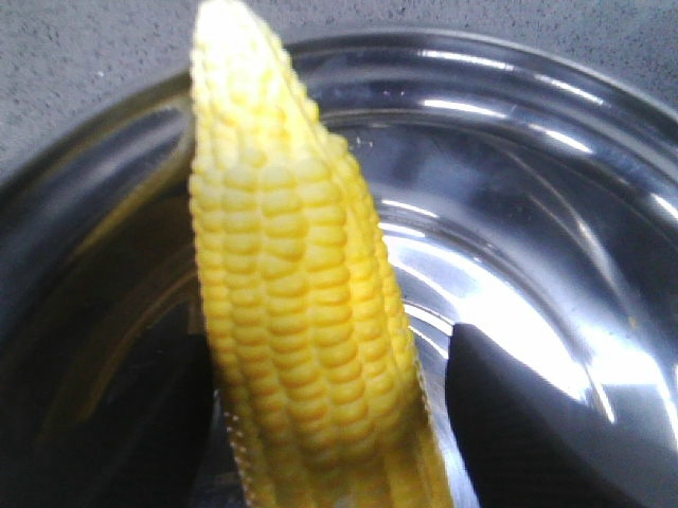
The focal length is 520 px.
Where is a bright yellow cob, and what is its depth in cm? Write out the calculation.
Location: (311, 343)
Edges: (202, 284), (381, 241)
Apparent span = √((381 − 202)² + (284 − 241)²) = 184 px
Actual span ≈ 3.7 cm
Depth = focal length × actual span / apparent span = 520 × 3.7 / 184 = 10.5 cm
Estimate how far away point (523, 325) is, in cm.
18.3
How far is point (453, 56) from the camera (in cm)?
12.4
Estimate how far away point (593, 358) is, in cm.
17.2
